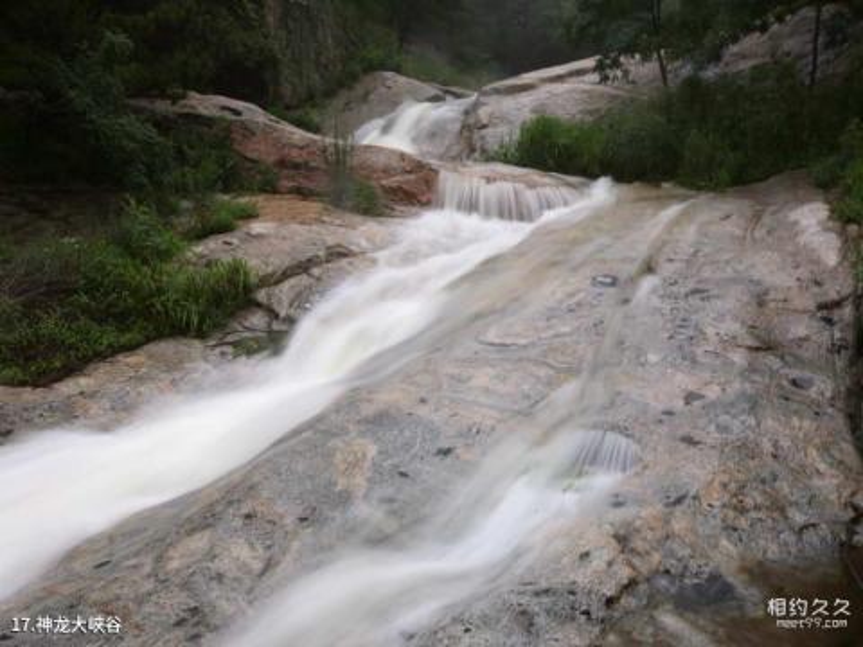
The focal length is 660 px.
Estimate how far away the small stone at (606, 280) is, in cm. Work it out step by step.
Edge pixels: (590, 280), (619, 280)
Actual span ~ 25.4 cm
Apparent span = 619 - 590 = 29 px
Depth = focal length * actual span / apparent span = 660 * 25.4 / 29 = 578.1 cm
